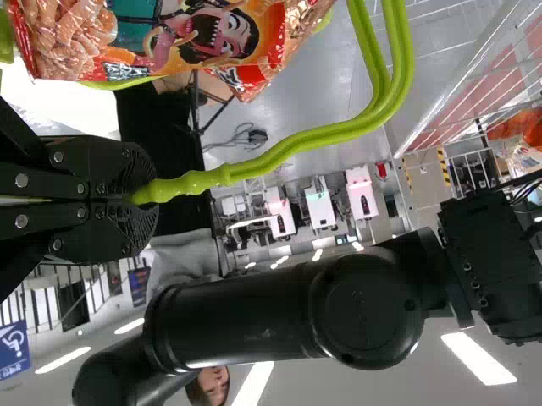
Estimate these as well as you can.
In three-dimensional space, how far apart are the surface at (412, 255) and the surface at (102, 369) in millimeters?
~302 millimetres
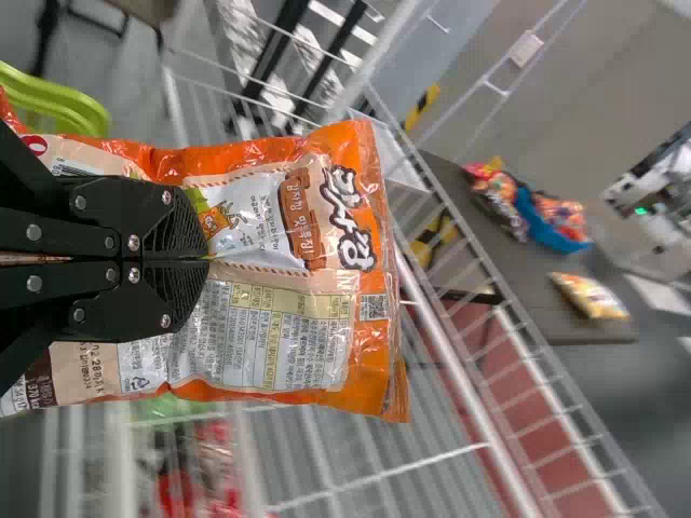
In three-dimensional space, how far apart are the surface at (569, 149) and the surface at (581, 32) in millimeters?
~464 millimetres
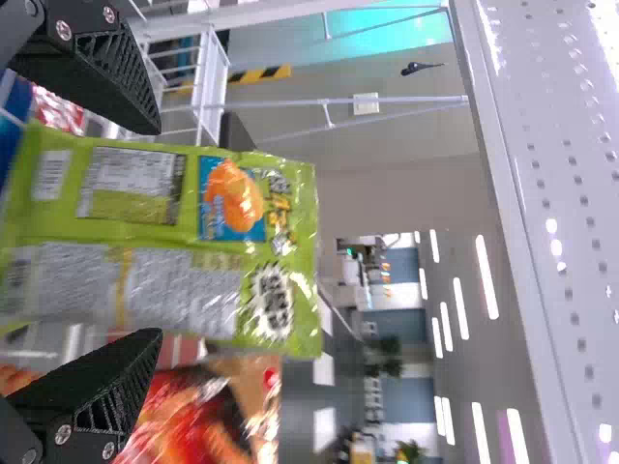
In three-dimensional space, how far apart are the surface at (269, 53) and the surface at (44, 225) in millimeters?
~2051 millimetres
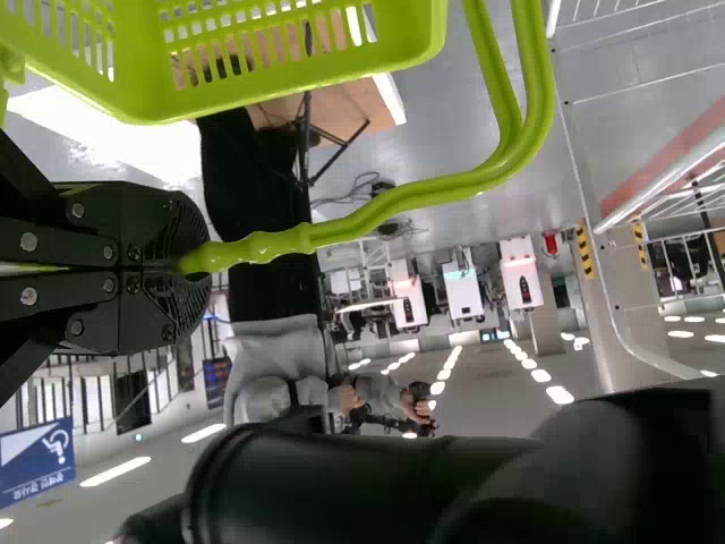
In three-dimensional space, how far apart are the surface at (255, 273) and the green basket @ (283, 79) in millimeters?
~1208 millimetres
